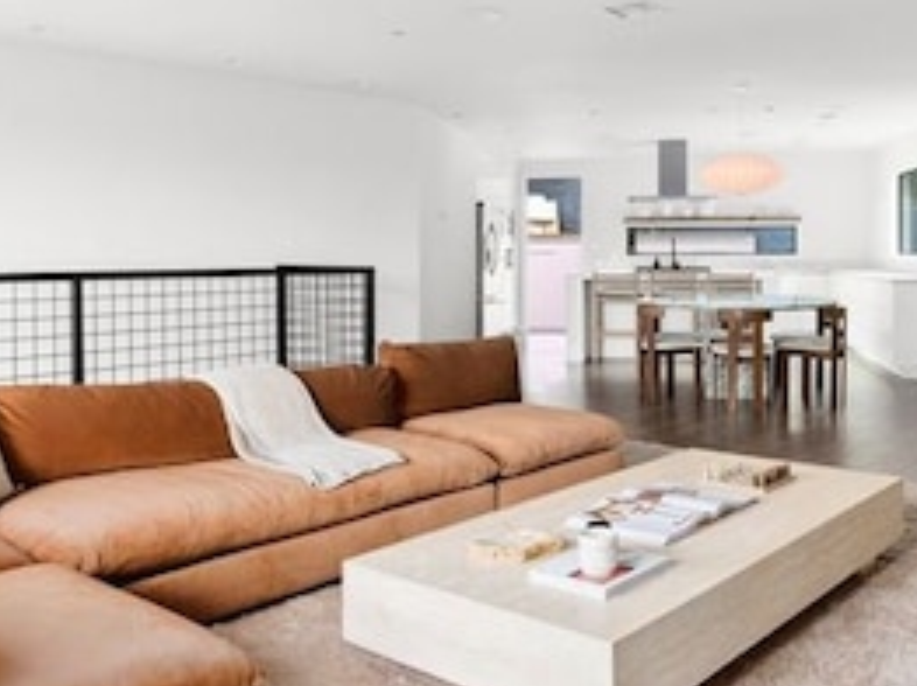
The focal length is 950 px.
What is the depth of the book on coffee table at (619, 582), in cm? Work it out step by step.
Edge pixels: (529, 570), (662, 570)
Actual size ≈ 34.3 cm
Apparent size = 662 - 529 = 133 px
Distance from the camera = focal length * actual size / apparent size = 950 * 34.3 / 133 = 245.0 cm
